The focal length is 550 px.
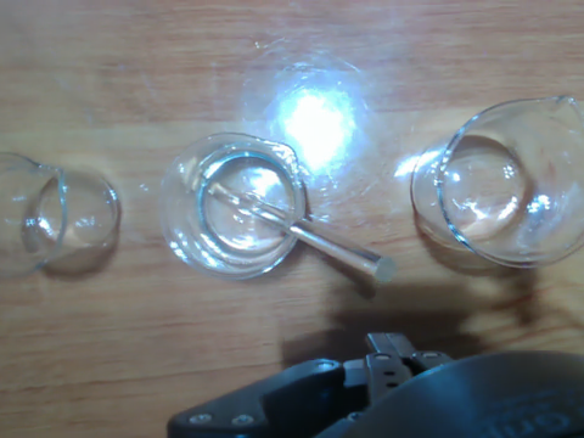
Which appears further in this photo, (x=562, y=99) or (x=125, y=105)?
(x=125, y=105)

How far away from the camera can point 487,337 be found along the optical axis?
39.4 cm

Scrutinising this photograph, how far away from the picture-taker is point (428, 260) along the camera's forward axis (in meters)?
0.39

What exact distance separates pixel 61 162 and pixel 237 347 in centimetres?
18.8

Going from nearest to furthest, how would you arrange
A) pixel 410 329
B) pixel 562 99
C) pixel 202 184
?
1. pixel 562 99
2. pixel 202 184
3. pixel 410 329

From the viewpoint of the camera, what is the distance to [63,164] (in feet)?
1.34

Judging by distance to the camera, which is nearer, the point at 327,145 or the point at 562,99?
the point at 562,99

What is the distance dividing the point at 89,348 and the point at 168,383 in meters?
0.07

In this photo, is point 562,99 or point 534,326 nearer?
point 562,99

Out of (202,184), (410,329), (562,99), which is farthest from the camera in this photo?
(410,329)

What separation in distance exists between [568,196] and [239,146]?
0.684 feet

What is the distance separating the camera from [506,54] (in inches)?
15.17

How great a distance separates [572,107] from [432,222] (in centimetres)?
13.4

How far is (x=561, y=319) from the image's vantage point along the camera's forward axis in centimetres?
39.0

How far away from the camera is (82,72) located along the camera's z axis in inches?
15.90

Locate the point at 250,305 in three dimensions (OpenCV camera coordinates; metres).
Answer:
(-0.031, 0.064, 0.403)

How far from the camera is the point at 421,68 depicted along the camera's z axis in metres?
0.39

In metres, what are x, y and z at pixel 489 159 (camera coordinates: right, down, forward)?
(0.139, -0.042, 0.388)

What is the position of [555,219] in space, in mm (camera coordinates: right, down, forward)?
(164, 0, 344)

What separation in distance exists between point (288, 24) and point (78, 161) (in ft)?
0.60

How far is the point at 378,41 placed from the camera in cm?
39.0

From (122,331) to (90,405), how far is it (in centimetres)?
6.1

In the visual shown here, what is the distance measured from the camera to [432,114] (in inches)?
15.35
